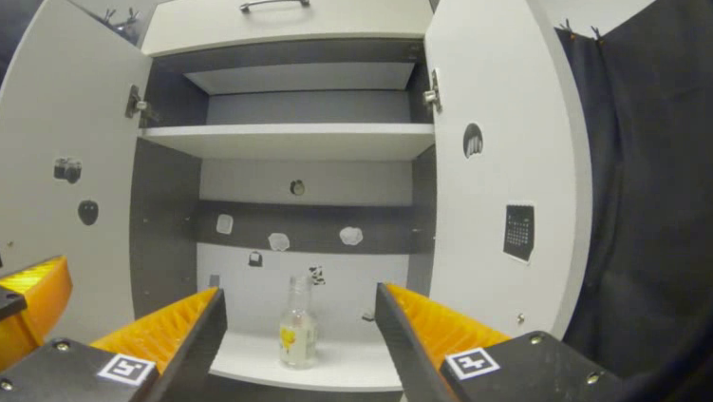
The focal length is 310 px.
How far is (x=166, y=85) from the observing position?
0.45m

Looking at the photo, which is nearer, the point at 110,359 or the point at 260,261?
the point at 110,359

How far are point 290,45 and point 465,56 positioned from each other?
0.893ft

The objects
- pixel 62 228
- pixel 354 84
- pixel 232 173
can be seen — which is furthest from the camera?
pixel 232 173

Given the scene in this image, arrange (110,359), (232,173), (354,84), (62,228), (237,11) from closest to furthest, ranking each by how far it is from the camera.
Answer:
1. (110,359)
2. (62,228)
3. (237,11)
4. (354,84)
5. (232,173)

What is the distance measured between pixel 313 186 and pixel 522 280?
58.3cm

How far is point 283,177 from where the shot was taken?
2.333 feet

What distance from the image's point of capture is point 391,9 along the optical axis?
38.7 centimetres

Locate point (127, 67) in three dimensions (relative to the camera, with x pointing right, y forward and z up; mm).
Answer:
(-342, 323, 225)

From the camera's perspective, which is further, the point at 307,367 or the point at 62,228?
the point at 307,367

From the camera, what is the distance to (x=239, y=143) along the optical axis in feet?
1.60

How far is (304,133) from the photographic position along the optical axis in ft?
1.35

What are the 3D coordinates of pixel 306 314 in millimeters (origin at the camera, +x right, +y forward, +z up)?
(-72, 454, -207)

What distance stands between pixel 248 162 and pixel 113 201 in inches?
15.31

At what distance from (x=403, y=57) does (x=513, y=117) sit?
0.32 meters

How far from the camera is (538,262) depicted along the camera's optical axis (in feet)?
0.55

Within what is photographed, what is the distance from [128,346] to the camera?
76mm

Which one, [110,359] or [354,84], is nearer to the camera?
[110,359]

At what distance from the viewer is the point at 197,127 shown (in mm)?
403

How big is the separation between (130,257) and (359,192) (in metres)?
0.51

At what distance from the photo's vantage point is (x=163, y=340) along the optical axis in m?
0.09

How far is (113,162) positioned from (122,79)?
0.486 feet

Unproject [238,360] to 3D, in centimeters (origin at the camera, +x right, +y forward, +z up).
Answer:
(-18.5, 44.2, -32.8)
